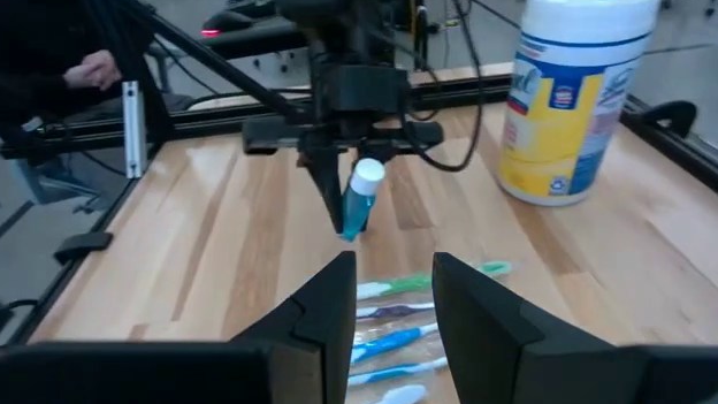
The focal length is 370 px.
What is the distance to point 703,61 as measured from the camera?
2.72 metres

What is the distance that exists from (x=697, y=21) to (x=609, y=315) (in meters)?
4.48

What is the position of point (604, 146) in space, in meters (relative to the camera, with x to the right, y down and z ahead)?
(0.255, -0.058, 0.386)

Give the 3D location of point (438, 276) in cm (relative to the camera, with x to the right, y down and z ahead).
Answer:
(2.0, 1.9, 9.5)

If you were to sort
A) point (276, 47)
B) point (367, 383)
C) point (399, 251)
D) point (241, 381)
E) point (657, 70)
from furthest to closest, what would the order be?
point (657, 70), point (276, 47), point (399, 251), point (367, 383), point (241, 381)

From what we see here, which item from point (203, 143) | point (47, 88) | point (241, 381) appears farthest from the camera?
point (47, 88)

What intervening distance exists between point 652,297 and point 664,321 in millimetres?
25

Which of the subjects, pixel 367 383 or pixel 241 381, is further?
pixel 367 383

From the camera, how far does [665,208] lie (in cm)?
40.6

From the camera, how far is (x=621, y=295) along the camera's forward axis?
0.33 metres

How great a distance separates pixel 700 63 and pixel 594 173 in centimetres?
334.9

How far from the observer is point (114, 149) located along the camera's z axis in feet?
2.19

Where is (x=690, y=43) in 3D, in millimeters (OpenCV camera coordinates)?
(2654, -1270, 2971)

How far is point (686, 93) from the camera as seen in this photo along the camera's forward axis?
2.39 meters

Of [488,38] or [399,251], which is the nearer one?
[399,251]

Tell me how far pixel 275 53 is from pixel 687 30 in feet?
12.70

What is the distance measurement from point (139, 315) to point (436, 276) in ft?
1.19

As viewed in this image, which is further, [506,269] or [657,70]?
[657,70]

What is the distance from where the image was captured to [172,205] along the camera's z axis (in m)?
0.50

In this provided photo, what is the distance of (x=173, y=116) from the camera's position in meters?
0.68

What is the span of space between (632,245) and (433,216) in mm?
199

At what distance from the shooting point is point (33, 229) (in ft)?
5.46

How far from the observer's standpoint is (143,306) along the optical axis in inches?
14.52
